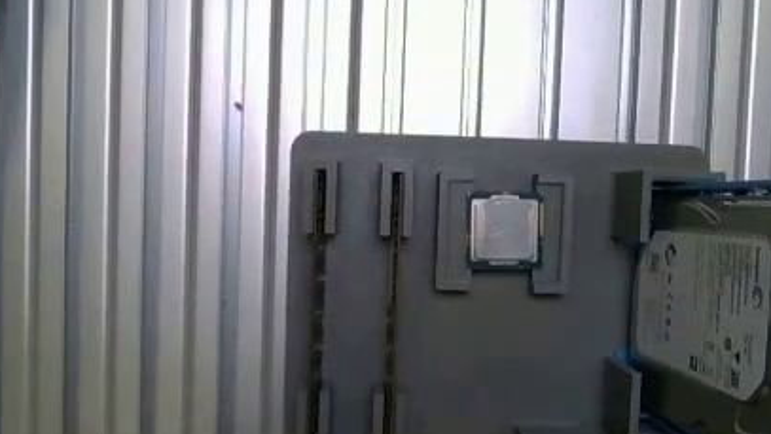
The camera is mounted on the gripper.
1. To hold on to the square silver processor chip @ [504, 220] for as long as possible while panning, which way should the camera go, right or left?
right
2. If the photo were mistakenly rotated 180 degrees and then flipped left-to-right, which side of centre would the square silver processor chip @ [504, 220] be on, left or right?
right
